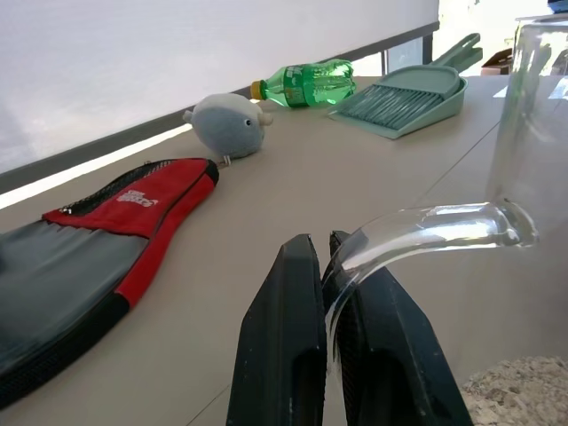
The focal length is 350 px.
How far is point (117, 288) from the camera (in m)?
0.207
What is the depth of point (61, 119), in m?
0.559
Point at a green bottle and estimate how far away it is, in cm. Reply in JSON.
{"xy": [306, 84], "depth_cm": 52.6}
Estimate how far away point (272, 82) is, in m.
0.553
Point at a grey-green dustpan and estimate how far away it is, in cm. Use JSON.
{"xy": [413, 98], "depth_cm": 42.1}
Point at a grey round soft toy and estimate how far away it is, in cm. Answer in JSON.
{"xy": [229, 123], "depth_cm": 38.1}
